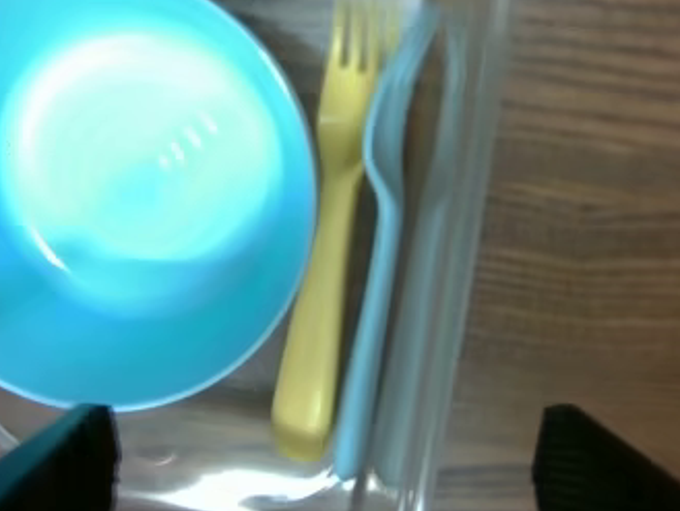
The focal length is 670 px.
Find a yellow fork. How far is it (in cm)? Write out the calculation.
Position in the image: (364, 21)
Opposite edges: (295, 457), (364, 3)
Span in pixels = √((364 - 295)² + (457 - 3)²) = 459 px
True span ≈ 16.3 cm
Distance from the camera = focal length × true span / span in pixels = 670 × 16.3 / 459 = 23.8 cm
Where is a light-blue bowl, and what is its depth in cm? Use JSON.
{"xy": [94, 166], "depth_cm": 21.8}
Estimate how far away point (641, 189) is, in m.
0.220
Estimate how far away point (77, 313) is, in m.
0.215
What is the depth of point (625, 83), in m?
0.216
